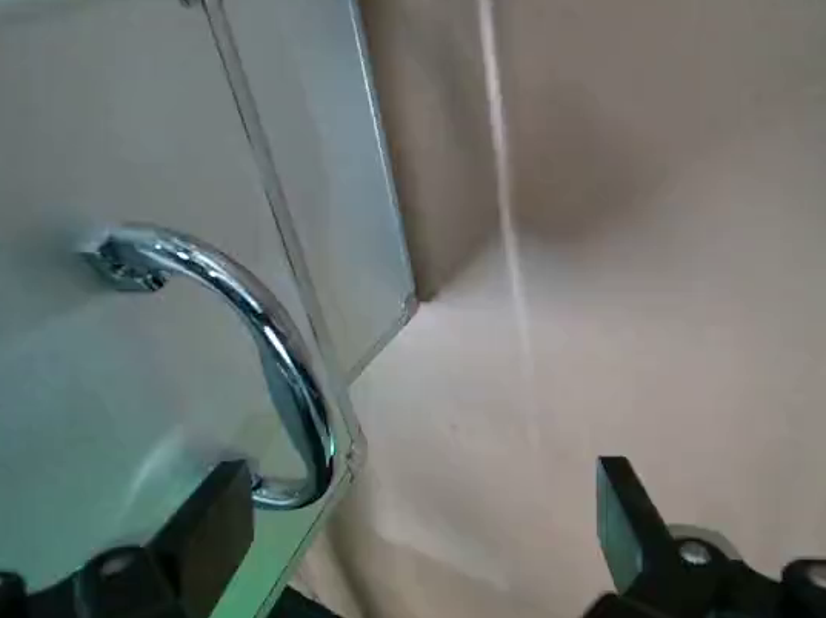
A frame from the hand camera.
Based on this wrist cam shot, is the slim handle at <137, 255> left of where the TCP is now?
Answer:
yep
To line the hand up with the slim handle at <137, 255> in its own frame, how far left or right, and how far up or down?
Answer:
left 10cm / up 5cm
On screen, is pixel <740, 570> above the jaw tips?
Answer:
nope
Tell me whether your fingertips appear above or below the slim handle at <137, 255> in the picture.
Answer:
below
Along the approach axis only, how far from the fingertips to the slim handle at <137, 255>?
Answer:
~5cm
